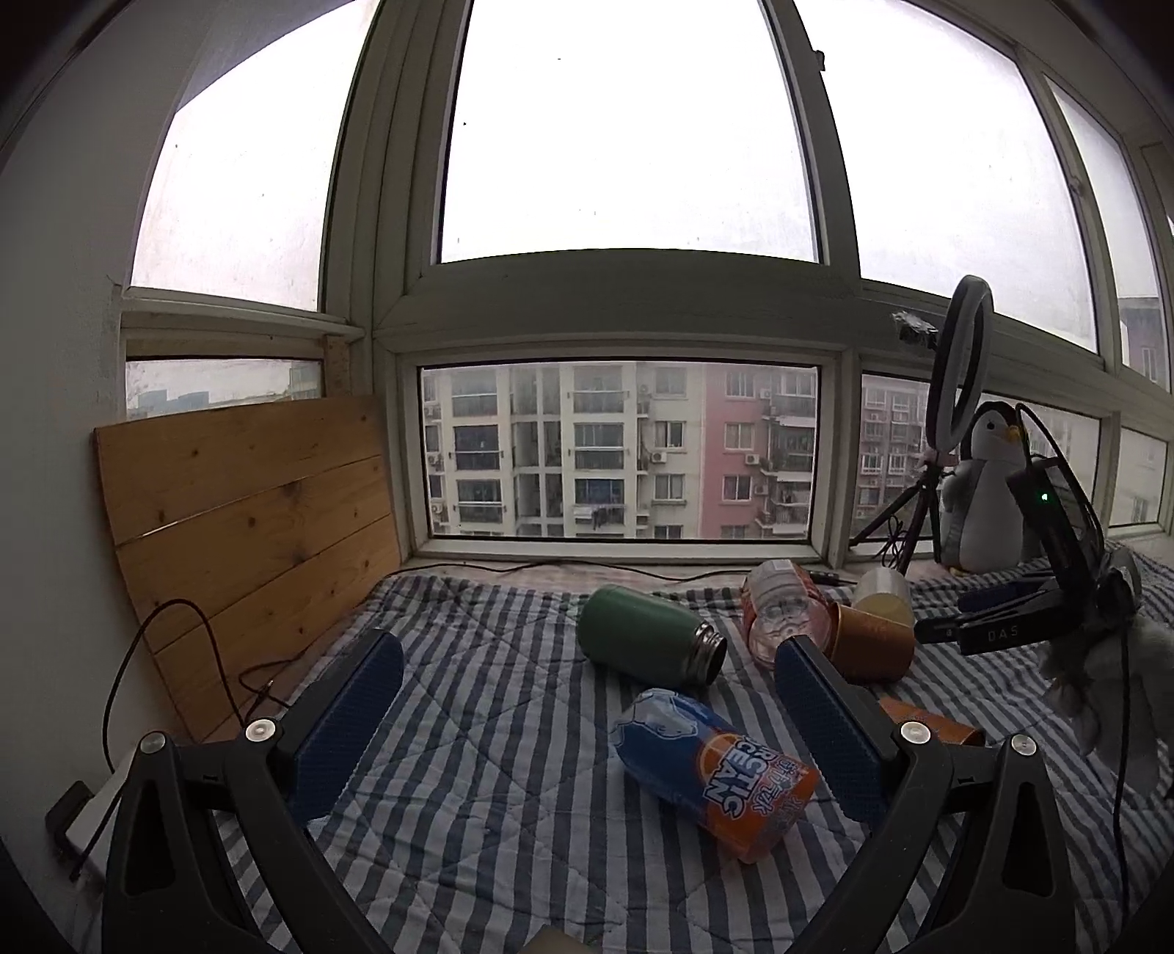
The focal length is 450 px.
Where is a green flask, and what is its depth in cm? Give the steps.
Position in the image: (637, 634)
Endpoints: (635, 677), (666, 600)
Span in pixels = sqrt((666 - 635)**2 + (677 - 600)**2) = 83 px
True span ~ 7.2 cm
Distance from the camera = focal length * true span / span in pixels = 450 * 7.2 / 83 = 39.0 cm
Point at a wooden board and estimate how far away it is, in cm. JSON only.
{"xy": [213, 558], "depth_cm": 30.2}
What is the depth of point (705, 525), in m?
0.706
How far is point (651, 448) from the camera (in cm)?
68.3
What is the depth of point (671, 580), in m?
0.628
